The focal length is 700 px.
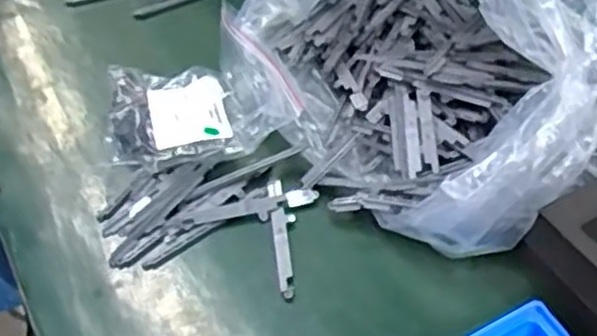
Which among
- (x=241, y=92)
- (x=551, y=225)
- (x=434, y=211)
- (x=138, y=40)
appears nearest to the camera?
(x=551, y=225)

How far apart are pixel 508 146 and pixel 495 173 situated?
0.017 metres

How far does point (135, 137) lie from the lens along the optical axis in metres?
0.470

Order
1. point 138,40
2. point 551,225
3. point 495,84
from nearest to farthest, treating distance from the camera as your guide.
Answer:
1. point 551,225
2. point 495,84
3. point 138,40

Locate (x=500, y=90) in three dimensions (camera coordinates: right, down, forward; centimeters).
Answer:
(13.6, -5.2, 46.3)

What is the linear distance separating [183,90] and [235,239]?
128mm

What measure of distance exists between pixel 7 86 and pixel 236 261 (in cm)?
24.2

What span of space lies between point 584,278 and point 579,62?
126 millimetres

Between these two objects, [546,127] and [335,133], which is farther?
[335,133]

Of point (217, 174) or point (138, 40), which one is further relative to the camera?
point (138, 40)

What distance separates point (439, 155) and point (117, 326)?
8.99 inches

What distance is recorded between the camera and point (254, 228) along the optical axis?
45.5cm

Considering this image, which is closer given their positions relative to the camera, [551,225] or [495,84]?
[551,225]

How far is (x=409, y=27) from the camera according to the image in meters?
0.503

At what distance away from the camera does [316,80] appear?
51.3 cm

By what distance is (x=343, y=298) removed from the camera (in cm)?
42.8

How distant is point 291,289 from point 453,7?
25.2 cm

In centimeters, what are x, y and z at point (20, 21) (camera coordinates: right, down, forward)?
(-23.1, -12.3, 59.9)

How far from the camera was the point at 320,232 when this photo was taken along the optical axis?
1.514ft

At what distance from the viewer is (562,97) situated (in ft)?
1.289

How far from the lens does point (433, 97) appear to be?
1.547ft

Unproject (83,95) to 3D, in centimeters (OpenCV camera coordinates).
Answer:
(-16.0, -5.5, 53.5)

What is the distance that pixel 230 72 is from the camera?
0.525 m
